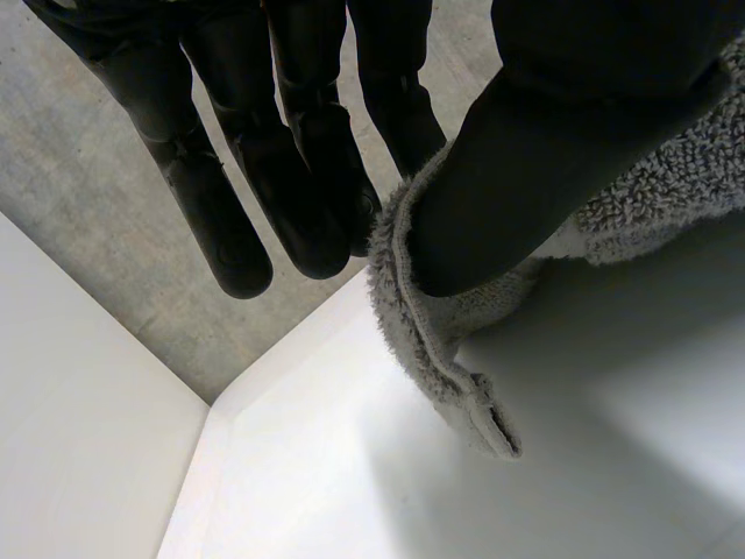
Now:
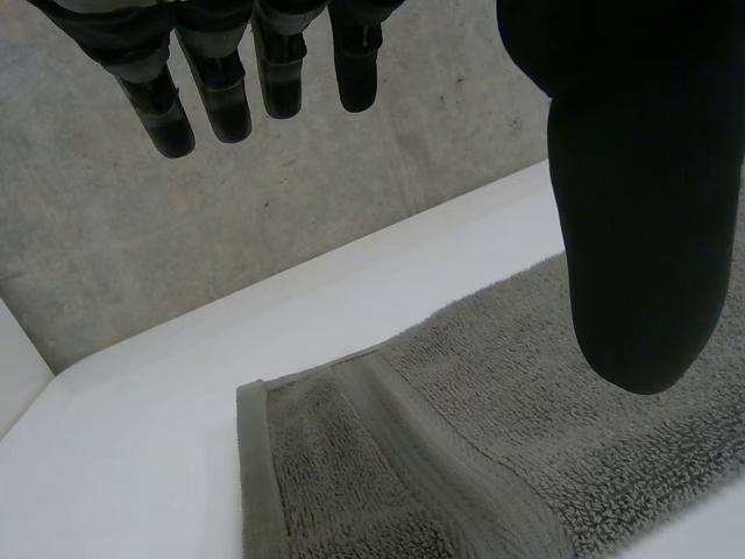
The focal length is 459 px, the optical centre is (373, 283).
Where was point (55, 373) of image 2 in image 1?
[209, 403]
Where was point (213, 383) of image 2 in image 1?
[372, 365]
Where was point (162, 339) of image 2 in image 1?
[296, 344]
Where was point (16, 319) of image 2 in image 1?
[162, 362]
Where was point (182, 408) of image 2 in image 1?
[349, 398]
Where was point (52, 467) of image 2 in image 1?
[243, 487]
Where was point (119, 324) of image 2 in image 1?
[251, 342]
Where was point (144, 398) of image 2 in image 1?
[305, 401]
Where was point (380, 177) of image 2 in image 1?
[461, 114]
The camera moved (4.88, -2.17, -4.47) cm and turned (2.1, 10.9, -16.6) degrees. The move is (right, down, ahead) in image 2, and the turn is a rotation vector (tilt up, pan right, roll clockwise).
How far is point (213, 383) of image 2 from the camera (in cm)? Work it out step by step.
In image 1: (372, 365)
Lens distortion: small
Without the rotation = (372, 365) rotated by (-2.1, -10.9, 16.6) degrees = (258, 368)
Shift in x = 258 - 213 = 45 px
Pixels from centre = 258 - 373 = -115 px
Depth = (focal length * move right - pixels from centre * move ahead) / shift = (459 * 4.88 - (-115) * (-4.47)) / 45 = (2239.92 - 514.05) / 45 = 1725.87 / 45 = 38.4 cm
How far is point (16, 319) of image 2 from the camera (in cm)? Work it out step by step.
In image 1: (162, 362)
Lens distortion: small
Without the rotation = (162, 362) rotated by (-2.1, -10.9, 16.6) degrees = (25, 304)
Shift in y = 304 - 319 = -15 px
Pixels from centre = 304 - 283 = 21 px
Depth = (focal length * move down - pixels from centre * move ahead) / shift = (459 * (-2.17) - 21 * (-4.47)) / (-15) = (-996.03 - (-93.87)) / (-15) = -902.16 / (-15) = 60.1 cm
